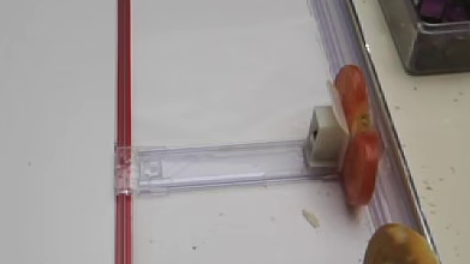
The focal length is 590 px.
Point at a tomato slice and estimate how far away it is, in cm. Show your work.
Position in the image: (366, 147)
Edge pixels: (352, 206), (369, 131)
Size in the image = √((369 - 352)² + (206 - 131)²) = 77 px
Physical size ≈ 4.8 cm
Distance = focal length × physical size / size in the image = 590 × 4.8 / 77 = 36.8 cm
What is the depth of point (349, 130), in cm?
36.4
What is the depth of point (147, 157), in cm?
41.4
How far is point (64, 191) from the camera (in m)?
0.399
